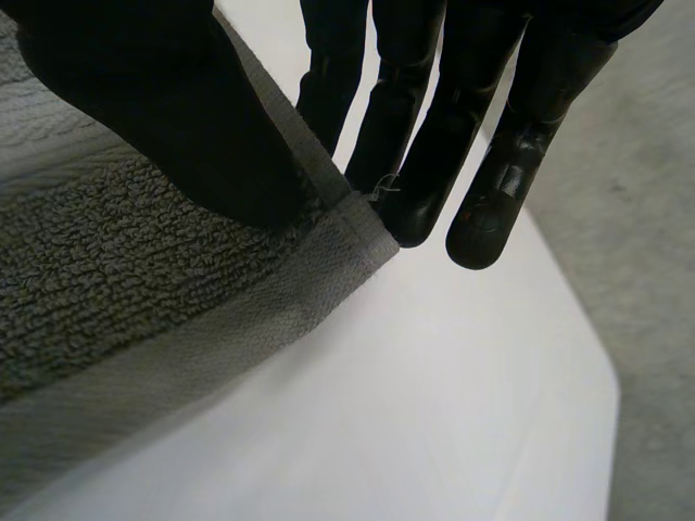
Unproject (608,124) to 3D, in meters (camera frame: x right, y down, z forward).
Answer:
(0.325, -0.163, 0.519)

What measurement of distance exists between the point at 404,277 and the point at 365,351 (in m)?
0.078

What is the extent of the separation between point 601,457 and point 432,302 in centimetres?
31.0

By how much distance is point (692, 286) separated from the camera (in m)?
0.517

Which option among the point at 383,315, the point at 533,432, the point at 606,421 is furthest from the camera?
the point at 606,421

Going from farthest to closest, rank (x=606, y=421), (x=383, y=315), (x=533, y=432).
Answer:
(x=606, y=421), (x=533, y=432), (x=383, y=315)

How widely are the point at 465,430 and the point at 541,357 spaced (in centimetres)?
17.9

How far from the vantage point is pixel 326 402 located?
21.9 centimetres

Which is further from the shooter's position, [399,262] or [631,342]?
[631,342]

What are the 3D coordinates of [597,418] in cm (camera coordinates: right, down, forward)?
(29.4, 18.7, 49.0)

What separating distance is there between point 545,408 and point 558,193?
30.4cm

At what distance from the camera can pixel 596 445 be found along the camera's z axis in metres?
0.460

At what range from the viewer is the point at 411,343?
28.9 cm

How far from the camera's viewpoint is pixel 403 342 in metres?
0.284

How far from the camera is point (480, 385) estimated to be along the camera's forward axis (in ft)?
1.087

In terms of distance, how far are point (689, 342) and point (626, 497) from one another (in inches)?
10.84

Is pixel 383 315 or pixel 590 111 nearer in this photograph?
pixel 383 315

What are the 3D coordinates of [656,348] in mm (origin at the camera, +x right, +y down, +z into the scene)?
(412, 121, 558)

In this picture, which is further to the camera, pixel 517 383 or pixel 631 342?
pixel 631 342

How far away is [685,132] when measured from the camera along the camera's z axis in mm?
481

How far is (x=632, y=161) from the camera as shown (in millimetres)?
516

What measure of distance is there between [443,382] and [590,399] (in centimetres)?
29.8

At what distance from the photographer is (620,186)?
20.88 inches
